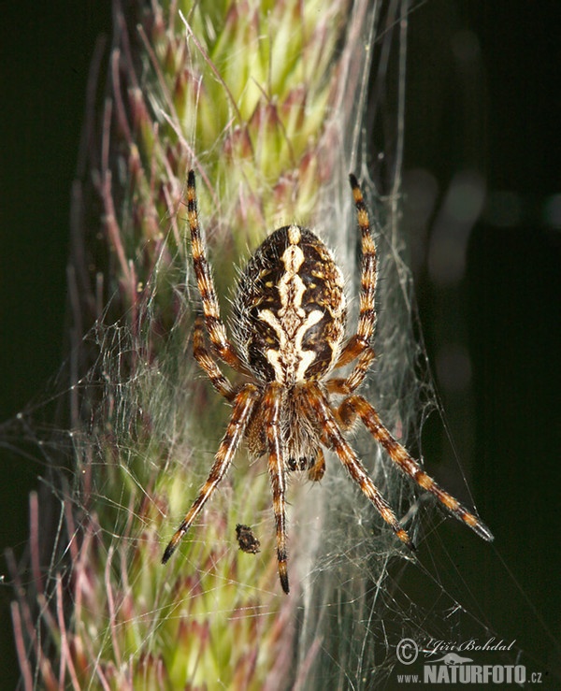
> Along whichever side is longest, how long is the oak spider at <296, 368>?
2.6 cm
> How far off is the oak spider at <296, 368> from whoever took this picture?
6.3 cm
